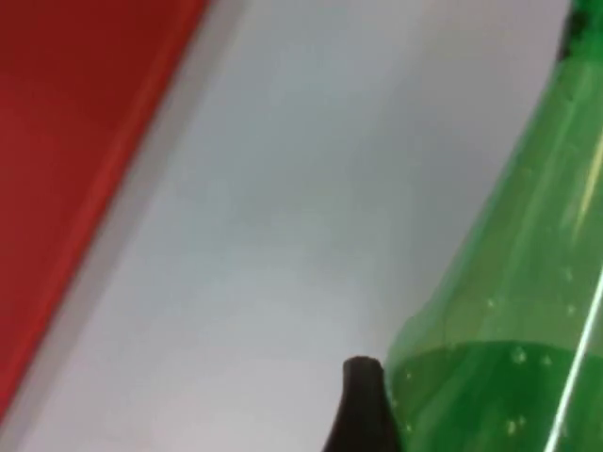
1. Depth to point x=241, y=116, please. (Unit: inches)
9.4 inches
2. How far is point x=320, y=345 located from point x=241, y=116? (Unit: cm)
10.3 centimeters
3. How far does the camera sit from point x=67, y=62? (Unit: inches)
9.2 inches
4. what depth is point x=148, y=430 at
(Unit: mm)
250 millimeters
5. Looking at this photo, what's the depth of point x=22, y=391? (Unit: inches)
9.8 inches
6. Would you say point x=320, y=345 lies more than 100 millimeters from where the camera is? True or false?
true
